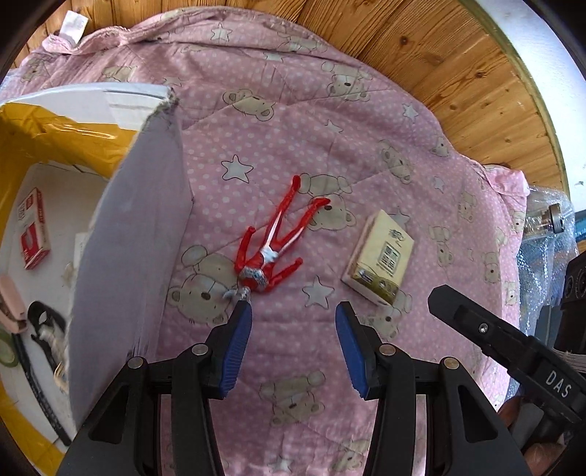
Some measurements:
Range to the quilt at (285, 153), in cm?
About 19.5 cm from the camera.
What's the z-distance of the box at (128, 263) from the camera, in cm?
Its depth is about 6.6 cm.
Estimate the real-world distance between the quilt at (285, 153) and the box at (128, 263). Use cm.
Straight line: 16.7 cm.
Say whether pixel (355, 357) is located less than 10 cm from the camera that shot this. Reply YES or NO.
YES
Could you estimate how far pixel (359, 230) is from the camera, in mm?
Approximately 209 mm.
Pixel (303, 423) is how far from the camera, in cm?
The camera is 16.4 cm from pixel (303, 423).
